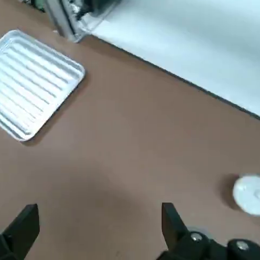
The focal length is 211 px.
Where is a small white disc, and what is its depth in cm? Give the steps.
Location: (254, 194)
Edge pixels: (254, 175), (254, 215)
Span in the image = 215 - 175 = 40 px
Real span ≈ 5.2 cm
Distance from the camera = focal length · real span / span in the image = 211 · 5.2 / 40 = 27.4 cm
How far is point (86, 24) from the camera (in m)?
0.497
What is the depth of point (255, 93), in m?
0.369
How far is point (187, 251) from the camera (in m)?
0.085
